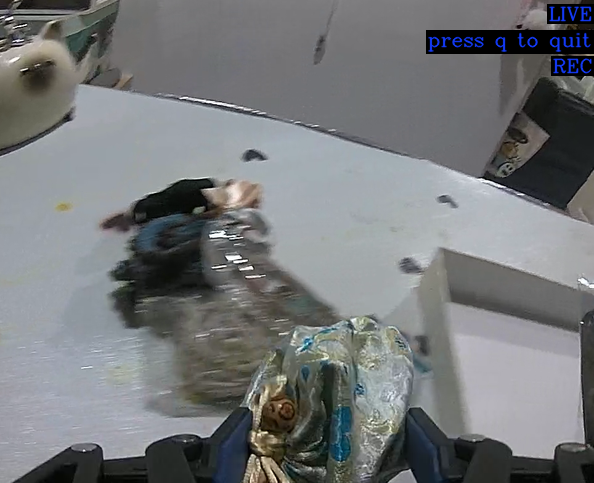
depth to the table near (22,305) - 12.3 in
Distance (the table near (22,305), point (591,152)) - 63.0 in
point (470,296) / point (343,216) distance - 6.3 in
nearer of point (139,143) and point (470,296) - point (470,296)
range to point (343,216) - 19.8 in
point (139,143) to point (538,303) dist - 19.1 in
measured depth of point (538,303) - 17.6 in
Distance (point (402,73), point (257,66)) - 15.3 in
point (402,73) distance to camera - 46.1 in
